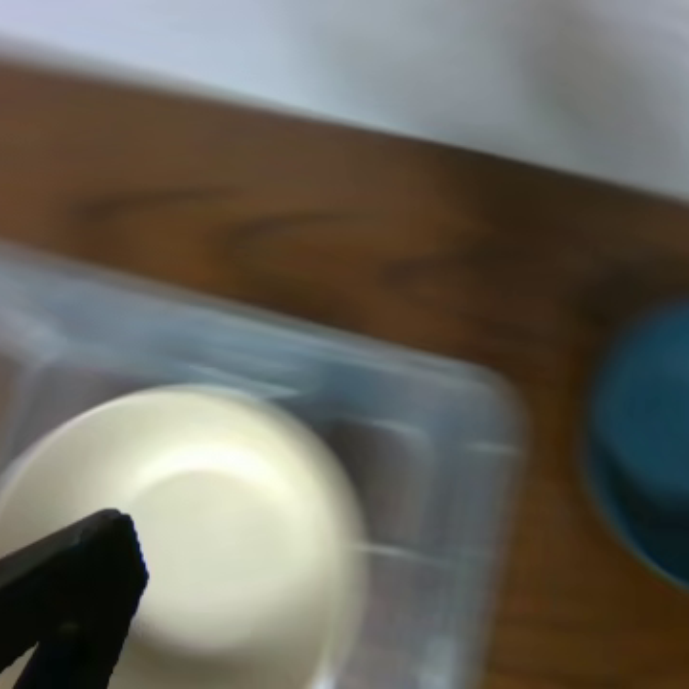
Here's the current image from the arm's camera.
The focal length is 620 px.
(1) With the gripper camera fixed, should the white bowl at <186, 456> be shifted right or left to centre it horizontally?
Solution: right
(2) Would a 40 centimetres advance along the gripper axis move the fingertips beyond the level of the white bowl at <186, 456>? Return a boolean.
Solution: true
